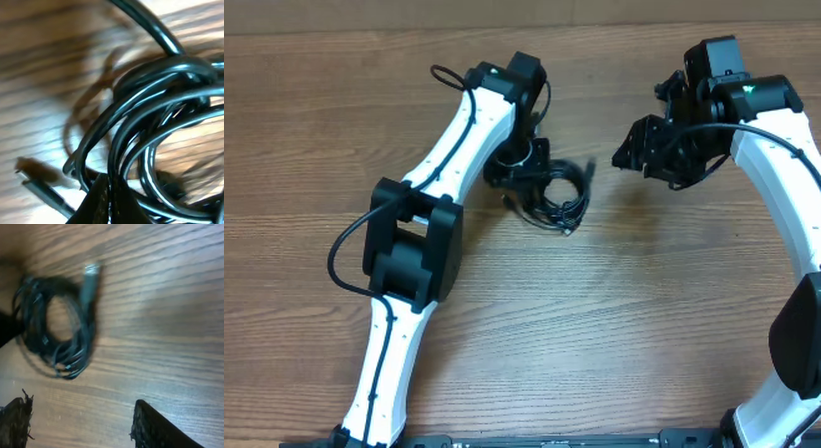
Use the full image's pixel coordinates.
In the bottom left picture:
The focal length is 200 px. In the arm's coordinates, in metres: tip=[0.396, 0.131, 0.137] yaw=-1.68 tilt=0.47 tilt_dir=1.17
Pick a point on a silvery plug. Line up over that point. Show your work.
Silvery plug: pixel (90, 277)
Where the gripper would land: (142, 332)
Error right in the picture ≈ -0.063 m
Error up in the picture ≈ 0.057 m
Picture right, in the arm's axes = (cos(yaw), sin(yaw)) = (cos(-1.68), sin(-1.68)) = (-0.109, -0.994)
Picture up, in the arm's axes = (-sin(yaw), cos(yaw)) = (0.994, -0.109)
Move = error right * picture right + error up * picture up = -0.063 * (-0.109, -0.994) + 0.057 * (0.994, -0.109) = (0.064, 0.056) m
Target = tip + move = (0.396, 0.131) + (0.064, 0.056) = (0.460, 0.187) m
Distance to move = sqrt(0.064^2 + 0.056^2) = 0.085 m
Already lined up (within 0.02 m)? 0.085 >= 0.02, so no
